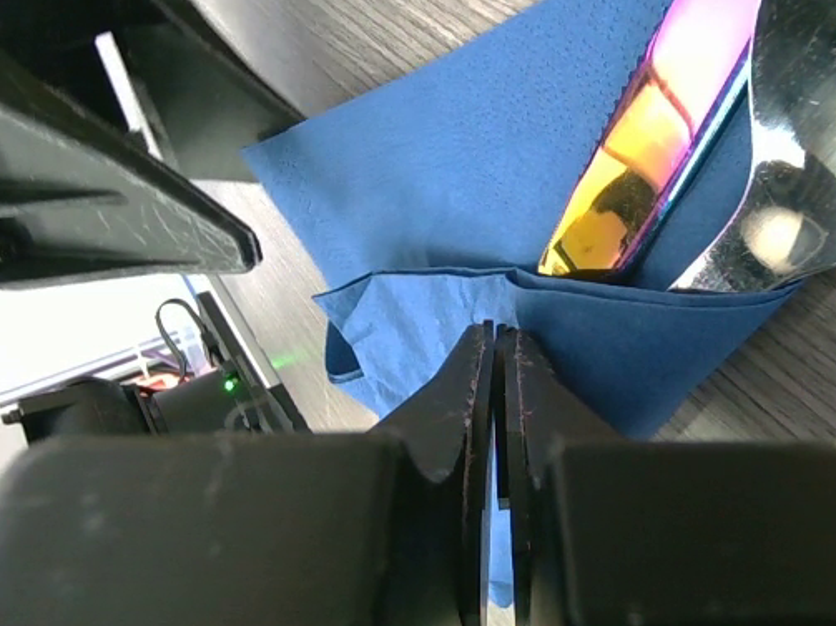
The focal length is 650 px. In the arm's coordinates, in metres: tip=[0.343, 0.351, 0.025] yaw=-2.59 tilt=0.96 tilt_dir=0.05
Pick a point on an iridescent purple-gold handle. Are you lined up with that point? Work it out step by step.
Iridescent purple-gold handle: at (678, 83)
Spot straight below the gripper: (502, 343)
Gap right in the picture ≈ 0.037 m
Gap up in the picture ≈ 0.063 m
Picture right, in the arm's axes = (cos(yaw), sin(yaw)) = (cos(-2.59), sin(-2.59)) = (-0.852, -0.524)
Picture up, in the arm's axes = (-sin(yaw), cos(yaw)) = (0.524, -0.852)
Move = gap right * picture right + gap up * picture up = 0.037 * (-0.852, -0.524) + 0.063 * (0.524, -0.852) = (0.001, -0.073) m
New position = tip + move = (0.343, 0.351) + (0.001, -0.073) = (0.344, 0.278) m
Distance to move = sqrt(0.001^2 + (-0.073)^2) = 0.073 m
Lined up (within 0.02 m)? 0.073 >= 0.02, so no
